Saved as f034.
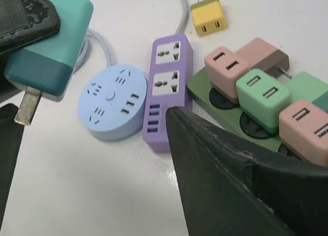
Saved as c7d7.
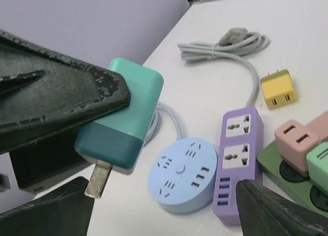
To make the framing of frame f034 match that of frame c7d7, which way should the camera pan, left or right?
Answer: left
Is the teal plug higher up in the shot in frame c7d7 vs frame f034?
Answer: no
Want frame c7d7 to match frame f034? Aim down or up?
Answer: down
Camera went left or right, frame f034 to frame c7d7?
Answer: left
